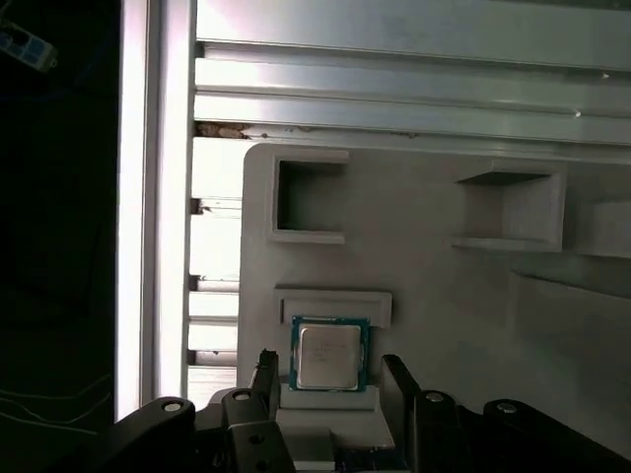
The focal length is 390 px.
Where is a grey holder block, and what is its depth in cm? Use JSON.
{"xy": [516, 197], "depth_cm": 19.1}
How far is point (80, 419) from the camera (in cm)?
103.8
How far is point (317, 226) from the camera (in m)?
0.20
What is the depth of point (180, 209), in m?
0.20
